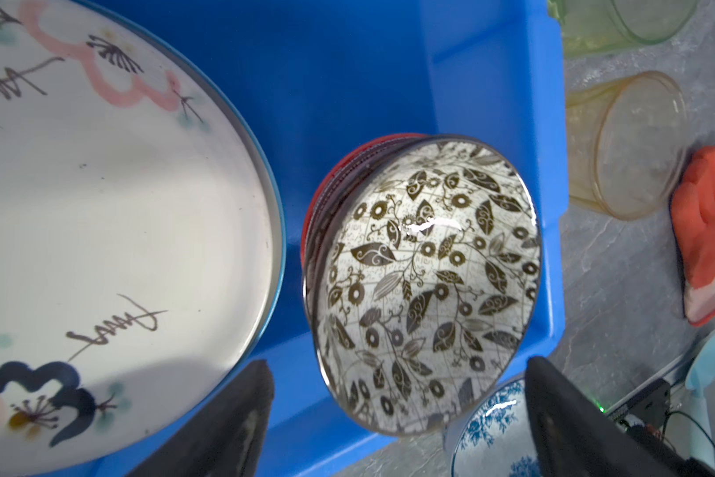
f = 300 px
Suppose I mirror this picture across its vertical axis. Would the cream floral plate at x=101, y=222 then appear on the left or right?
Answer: right
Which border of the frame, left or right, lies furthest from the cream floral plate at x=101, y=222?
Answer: right
